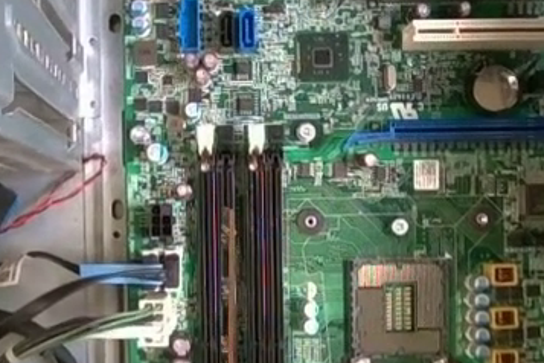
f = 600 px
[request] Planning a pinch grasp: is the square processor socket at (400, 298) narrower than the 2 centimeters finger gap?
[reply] No.
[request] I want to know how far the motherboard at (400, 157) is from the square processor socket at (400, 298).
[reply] 6.1 centimeters.
